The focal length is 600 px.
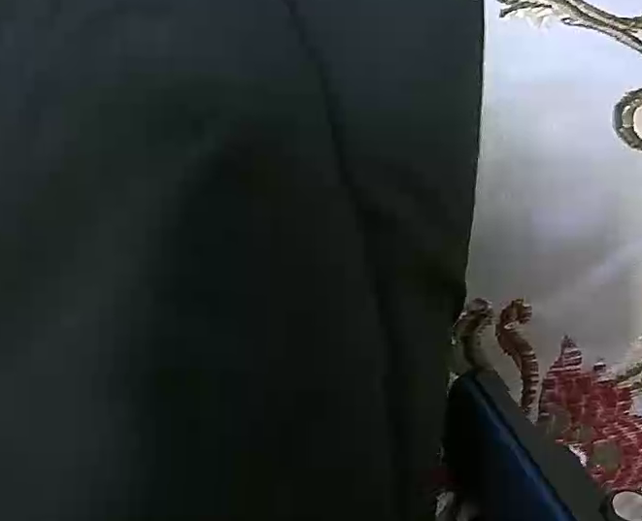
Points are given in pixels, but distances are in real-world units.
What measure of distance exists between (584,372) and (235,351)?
0.230ft

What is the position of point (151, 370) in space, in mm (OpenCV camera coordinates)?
(-24, 16, 81)

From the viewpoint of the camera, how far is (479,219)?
0.127 meters

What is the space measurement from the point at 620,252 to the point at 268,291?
79mm

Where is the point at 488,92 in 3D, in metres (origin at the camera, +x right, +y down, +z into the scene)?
(0.042, -0.040, 0.139)

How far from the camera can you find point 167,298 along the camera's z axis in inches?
3.33

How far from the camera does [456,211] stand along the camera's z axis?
0.115 meters

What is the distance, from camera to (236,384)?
85mm

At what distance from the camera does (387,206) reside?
0.111 meters

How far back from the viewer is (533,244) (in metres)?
0.122

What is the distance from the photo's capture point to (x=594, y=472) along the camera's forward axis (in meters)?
0.100

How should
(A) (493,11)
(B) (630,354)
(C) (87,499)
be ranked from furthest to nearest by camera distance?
(A) (493,11) → (B) (630,354) → (C) (87,499)

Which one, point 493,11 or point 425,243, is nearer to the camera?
point 425,243

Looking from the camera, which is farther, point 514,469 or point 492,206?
point 492,206

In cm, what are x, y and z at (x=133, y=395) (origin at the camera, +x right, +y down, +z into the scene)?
(-2.6, 1.9, 8.0)

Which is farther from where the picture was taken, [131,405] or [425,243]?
[425,243]

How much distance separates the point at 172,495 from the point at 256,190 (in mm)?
48

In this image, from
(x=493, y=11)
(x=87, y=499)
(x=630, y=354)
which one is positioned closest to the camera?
(x=87, y=499)

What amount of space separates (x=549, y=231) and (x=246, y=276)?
0.229ft

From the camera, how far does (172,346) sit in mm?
83

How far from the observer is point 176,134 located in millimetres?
94

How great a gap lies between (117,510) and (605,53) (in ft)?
0.501

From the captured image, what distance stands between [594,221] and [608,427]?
0.044 meters
